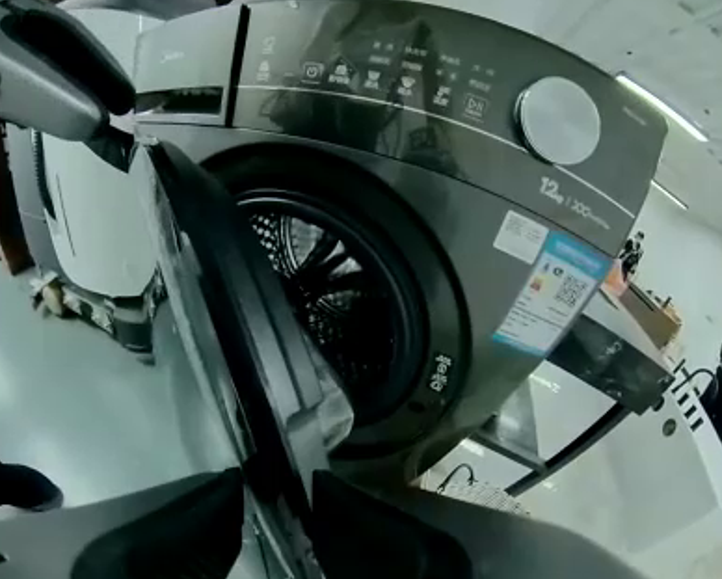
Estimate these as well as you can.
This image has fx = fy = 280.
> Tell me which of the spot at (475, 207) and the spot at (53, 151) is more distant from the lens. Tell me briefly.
I think the spot at (53, 151).
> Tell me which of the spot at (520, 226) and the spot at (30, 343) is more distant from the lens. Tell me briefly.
I think the spot at (30, 343).
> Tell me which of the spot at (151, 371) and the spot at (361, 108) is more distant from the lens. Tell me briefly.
I think the spot at (151, 371).
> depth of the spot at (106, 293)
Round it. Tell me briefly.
About 0.66 m.
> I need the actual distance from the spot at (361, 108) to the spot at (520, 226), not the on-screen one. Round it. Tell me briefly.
Close to 0.18 m.
